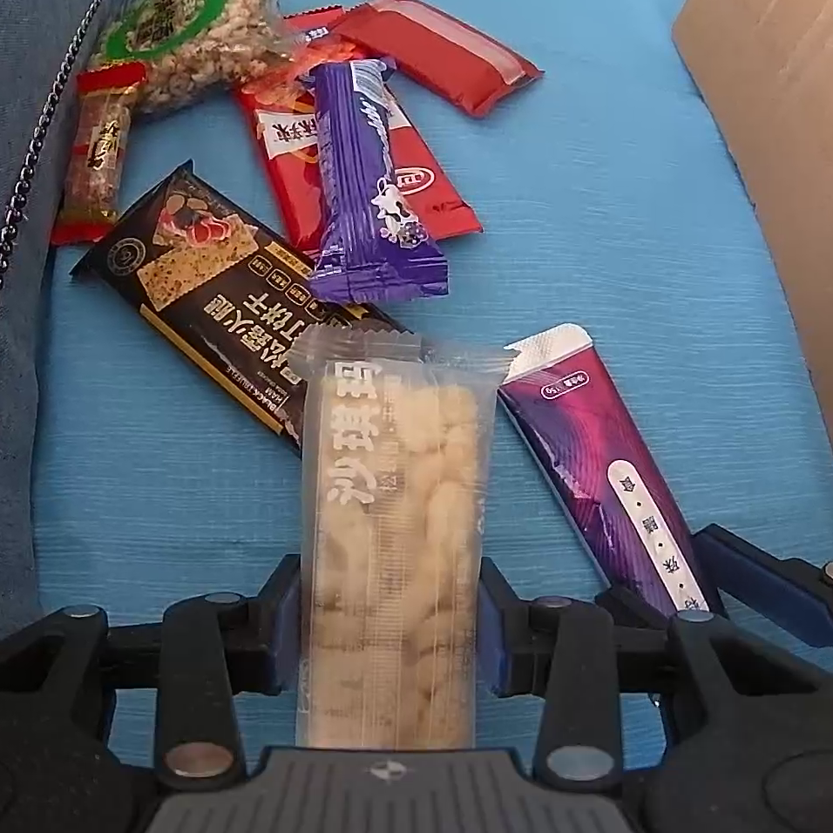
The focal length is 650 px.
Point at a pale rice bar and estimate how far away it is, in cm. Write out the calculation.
Pixel: (397, 528)
Edge pixels: (303, 536), (481, 546)
Span in pixels = √((481 - 303)² + (546 - 536)²) = 178 px
Real span ≈ 3.8 cm
Depth = focal length × real span / span in pixels = 650 × 3.8 / 178 = 13.9 cm
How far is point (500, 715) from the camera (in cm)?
16.0
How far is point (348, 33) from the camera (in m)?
0.239
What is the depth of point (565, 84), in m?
0.262
